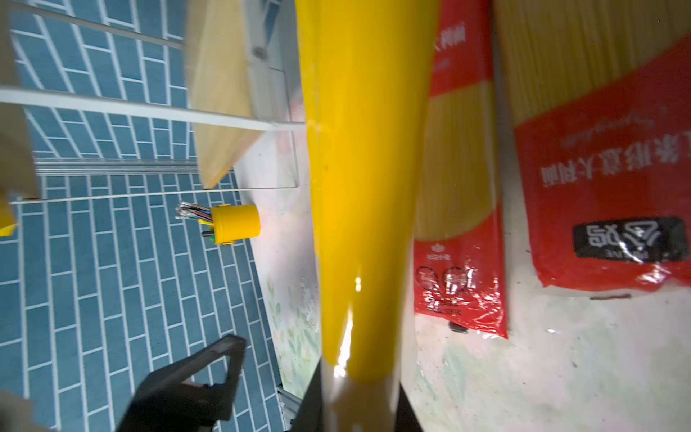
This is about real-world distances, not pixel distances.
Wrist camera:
- the spot at (260, 383) distance from the spot at (546, 358): 780 millimeters
- camera depth of the spot at (261, 323): 786 millimeters
- farther one between the spot at (104, 308) and the spot at (527, 225): The spot at (104, 308)
- true distance the spot at (535, 84) to the spot at (527, 225): 89 millimeters
